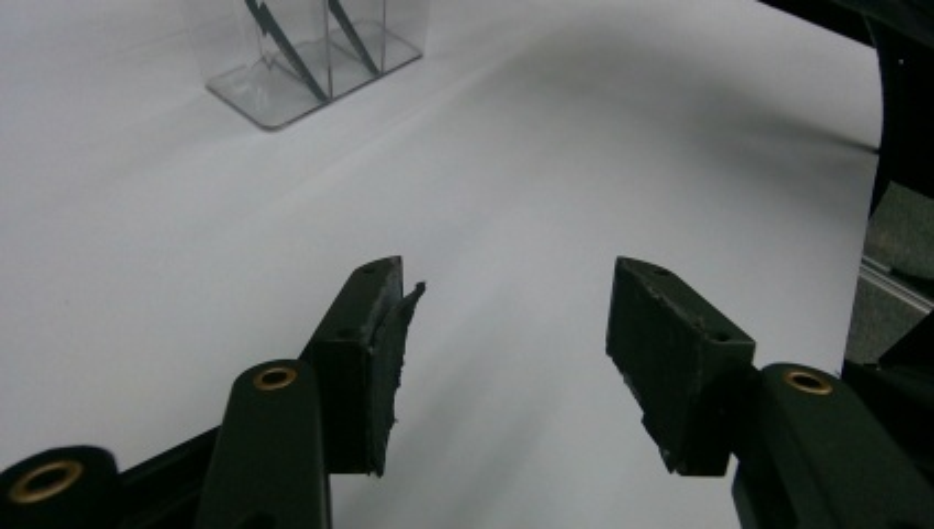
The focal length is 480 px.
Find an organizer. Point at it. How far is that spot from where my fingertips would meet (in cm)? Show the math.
Where the fingertips would meet: at (507, 296), depth ~ 11.4 cm
Organizer: at (287, 51), depth ~ 23.0 cm
Forward = object depth - fingertip depth = 23.0 - 11.4 = 11.6 cm
Right of the fingertips ~ -9.6 cm
Down from the fingertips ~ -11.0 cm
Total distance = sqrt(forward**2 + right**2 + down**2) = sqrt(11.6**2 + (-9.6)**2 + (-11.0)**2) = 18.6 cm
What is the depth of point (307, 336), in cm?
18.9
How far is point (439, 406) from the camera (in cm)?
18.1
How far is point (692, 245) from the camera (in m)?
0.26
